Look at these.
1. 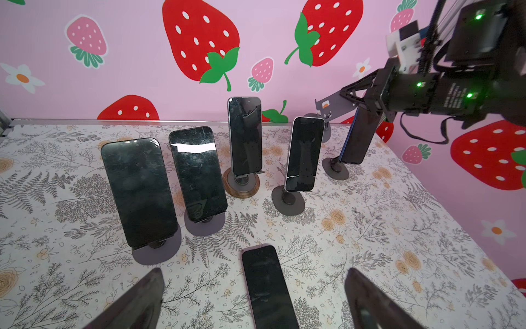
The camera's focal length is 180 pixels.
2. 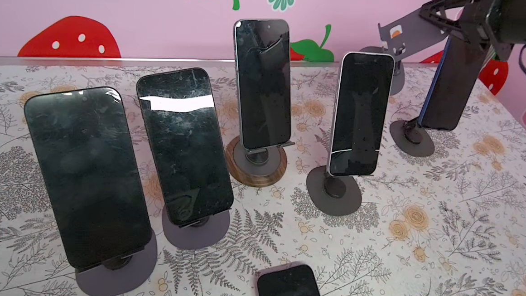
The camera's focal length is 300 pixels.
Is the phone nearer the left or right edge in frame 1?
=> left
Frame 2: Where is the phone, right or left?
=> left
